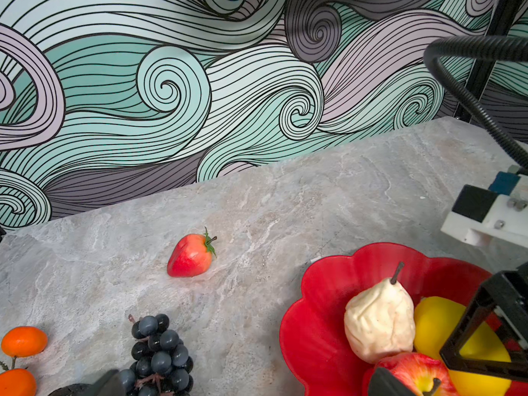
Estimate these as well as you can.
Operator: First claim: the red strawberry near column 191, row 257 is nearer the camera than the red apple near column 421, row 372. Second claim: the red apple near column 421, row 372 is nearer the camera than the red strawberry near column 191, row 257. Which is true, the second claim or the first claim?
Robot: The second claim
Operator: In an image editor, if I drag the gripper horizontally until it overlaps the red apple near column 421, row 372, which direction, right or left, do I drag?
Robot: Right
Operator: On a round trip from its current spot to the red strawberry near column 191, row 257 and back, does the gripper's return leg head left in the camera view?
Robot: No
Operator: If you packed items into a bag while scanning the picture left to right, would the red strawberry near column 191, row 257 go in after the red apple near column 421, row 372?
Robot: No
